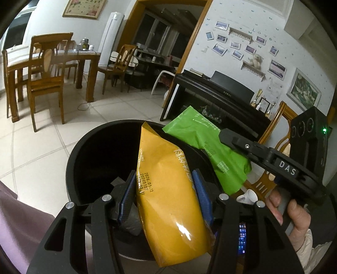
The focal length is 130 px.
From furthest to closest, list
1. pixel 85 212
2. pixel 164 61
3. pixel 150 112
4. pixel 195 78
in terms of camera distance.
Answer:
pixel 164 61 → pixel 150 112 → pixel 195 78 → pixel 85 212

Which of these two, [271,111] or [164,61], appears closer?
[271,111]

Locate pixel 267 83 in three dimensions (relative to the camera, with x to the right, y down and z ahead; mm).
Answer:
(1367, -778, 1242)

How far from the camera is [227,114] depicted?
1.40 metres

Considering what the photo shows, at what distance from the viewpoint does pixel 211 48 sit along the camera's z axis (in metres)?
1.61

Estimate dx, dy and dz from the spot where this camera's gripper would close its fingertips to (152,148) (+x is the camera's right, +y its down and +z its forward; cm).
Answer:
(-1.5, -2.7, 0.9)

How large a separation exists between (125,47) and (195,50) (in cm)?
145.4

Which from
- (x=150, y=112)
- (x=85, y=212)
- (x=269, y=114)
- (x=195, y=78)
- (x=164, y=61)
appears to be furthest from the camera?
(x=164, y=61)

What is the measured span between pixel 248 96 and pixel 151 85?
2518 mm

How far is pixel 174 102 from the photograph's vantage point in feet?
6.54

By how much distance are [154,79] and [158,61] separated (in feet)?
3.75

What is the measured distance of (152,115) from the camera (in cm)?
213.5

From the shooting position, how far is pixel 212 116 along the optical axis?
131.4cm

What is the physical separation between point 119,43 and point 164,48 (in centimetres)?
219.6

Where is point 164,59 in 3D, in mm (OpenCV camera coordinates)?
(-66, -2955, 4069)

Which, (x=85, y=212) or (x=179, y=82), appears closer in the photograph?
(x=85, y=212)

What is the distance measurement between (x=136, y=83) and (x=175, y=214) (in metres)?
3.18

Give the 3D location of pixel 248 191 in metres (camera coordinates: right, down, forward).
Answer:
(0.391, 0.236, 0.497)

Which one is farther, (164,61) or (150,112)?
(164,61)

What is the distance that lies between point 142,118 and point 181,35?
14.540 ft

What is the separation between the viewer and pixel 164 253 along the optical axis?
67 millimetres

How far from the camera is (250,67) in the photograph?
4.378 feet

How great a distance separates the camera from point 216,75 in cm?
148.5

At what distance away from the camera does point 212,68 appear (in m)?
1.71

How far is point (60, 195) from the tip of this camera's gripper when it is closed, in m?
0.99

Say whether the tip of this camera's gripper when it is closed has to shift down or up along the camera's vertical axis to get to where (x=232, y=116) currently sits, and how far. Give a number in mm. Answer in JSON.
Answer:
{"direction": "up", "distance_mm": 334}

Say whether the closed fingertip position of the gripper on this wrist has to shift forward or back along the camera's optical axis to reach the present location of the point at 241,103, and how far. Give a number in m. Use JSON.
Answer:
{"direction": "forward", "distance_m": 1.151}
